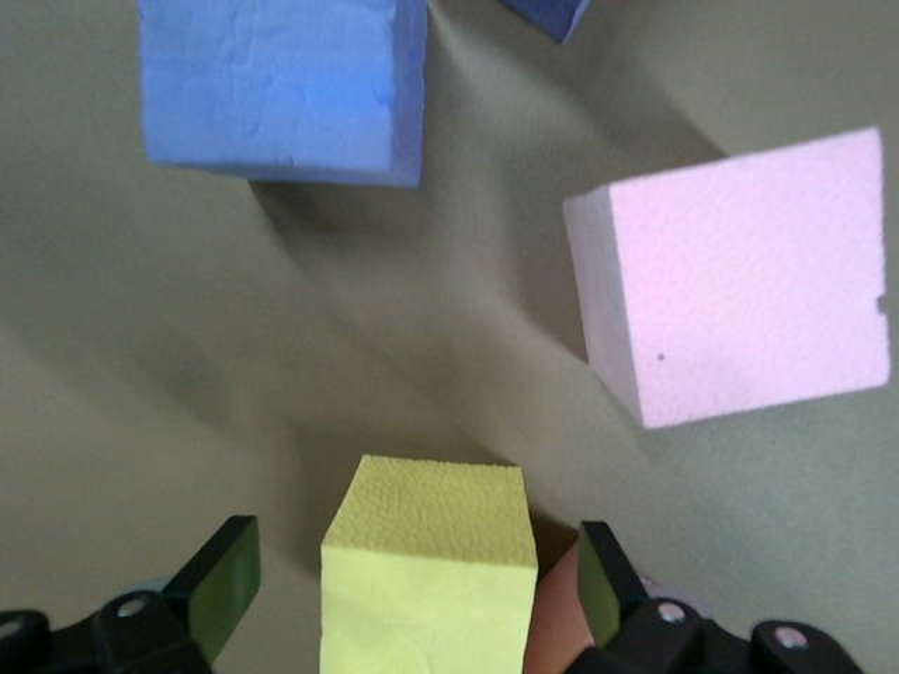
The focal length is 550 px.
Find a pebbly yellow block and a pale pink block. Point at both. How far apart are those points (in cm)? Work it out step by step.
Pebbly yellow block: at (429, 558), depth ≈ 14.8 cm
Pale pink block: at (732, 287), depth ≈ 12.6 cm
Gap in the image plane ≈ 10.1 cm
Depth gap = 14.8 − 12.6 = 2.2 cm
Straight-line distance = √(gap in the image plane² + depth gap²) = √(10.1² + 2.2²) = 10.3 cm
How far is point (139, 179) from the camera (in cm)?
18.7
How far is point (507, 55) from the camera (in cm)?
17.4
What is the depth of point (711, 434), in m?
0.199
